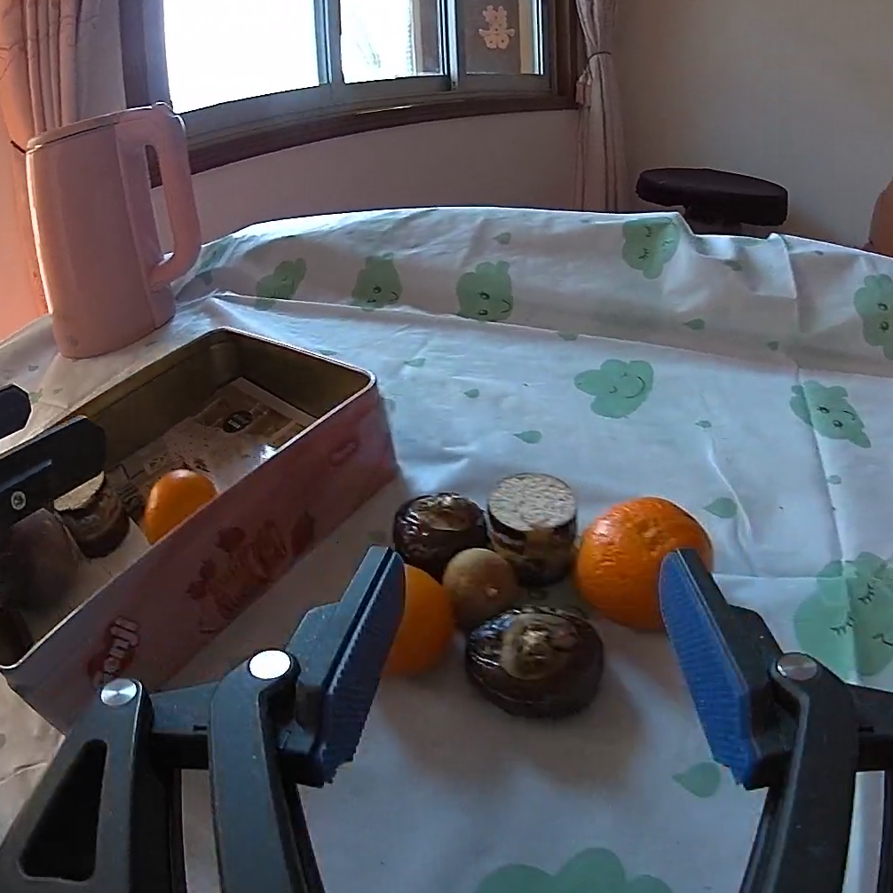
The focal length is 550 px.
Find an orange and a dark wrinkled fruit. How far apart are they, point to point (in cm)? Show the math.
Orange: at (623, 548), depth: about 16.6 cm
Dark wrinkled fruit: at (534, 659), depth: about 14.3 cm
Offset across the image: about 3.9 cm
Depth offset = 16.6 - 14.3 = 2.3 cm
Total distance = sqrt(offset across the image^2 + depth offset^2) = sqrt(3.9^2 + 2.3^2) = 4.5 cm
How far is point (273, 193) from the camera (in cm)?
117.6
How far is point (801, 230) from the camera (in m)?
2.07
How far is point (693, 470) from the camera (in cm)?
24.1
